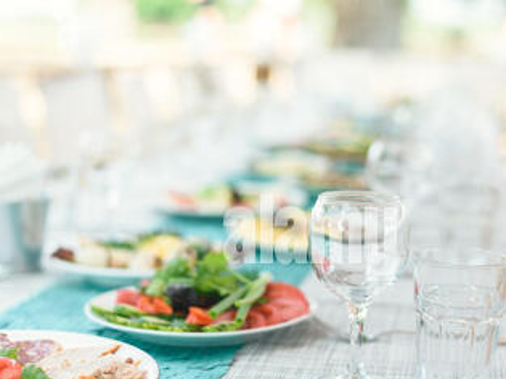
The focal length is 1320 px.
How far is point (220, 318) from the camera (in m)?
1.19
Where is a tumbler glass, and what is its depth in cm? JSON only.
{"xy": [458, 323], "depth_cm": 109.1}
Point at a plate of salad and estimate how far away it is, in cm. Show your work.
Position in the image: (201, 304)
Endpoints: (85, 309), (307, 301)
Size in pixels = sqrt((307 - 85)**2 + (309 - 301)**2) = 222 px
True size ~ 20.3 cm
Depth = focal length * true size / size in pixels = 1320 * 20.3 / 222 = 120.7 cm
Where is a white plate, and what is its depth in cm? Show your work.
Position in the image: (185, 336)
Endpoints: (85, 315), (310, 317)
Size in pixels = sqrt((310 - 85)**2 + (317 - 315)**2) = 225 px
True size ~ 19.8 cm
Depth = focal length * true size / size in pixels = 1320 * 19.8 / 225 = 116.2 cm
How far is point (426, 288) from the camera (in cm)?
108.3
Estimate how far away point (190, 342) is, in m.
1.17
